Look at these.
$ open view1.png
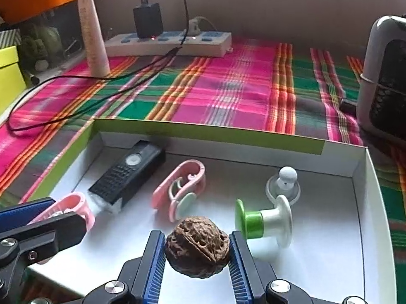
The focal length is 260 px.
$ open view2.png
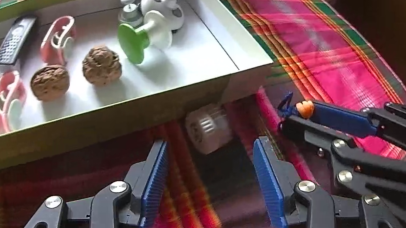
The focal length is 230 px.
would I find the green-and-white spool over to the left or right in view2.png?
left
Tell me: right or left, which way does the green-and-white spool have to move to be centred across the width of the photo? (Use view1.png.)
left
